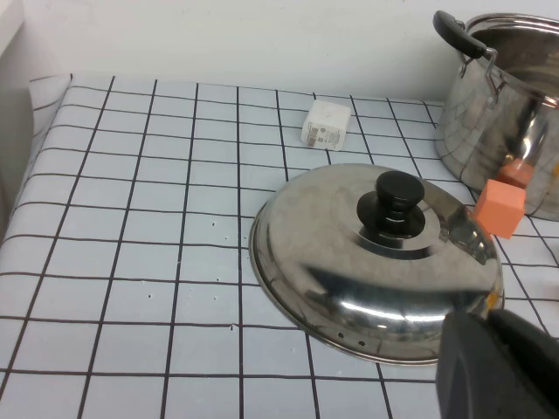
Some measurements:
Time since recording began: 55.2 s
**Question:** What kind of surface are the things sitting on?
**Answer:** A white surface with black grid lines

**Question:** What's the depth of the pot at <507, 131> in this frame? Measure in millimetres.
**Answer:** 524 mm.

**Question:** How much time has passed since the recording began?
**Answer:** 55.2 s

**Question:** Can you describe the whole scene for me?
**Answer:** A white surface marked with a grid of black lines fills most of the view, with a pale wall behind it. A shiny domed lid with a black knob lies on it, with a small white block behind the lid and an orange block to its right. A metal pot with a dark handle stands at the upper right, and a dark, blurry shape pokes in at the lower right corner.

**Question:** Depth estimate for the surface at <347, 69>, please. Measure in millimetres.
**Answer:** 706 mm.

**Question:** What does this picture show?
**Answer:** A shiny metal lid with a black knob rests on a white surface with a black grid, near a metal pot, an orange block and a white block.

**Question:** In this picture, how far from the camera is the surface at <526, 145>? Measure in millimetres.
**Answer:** 510 mm.

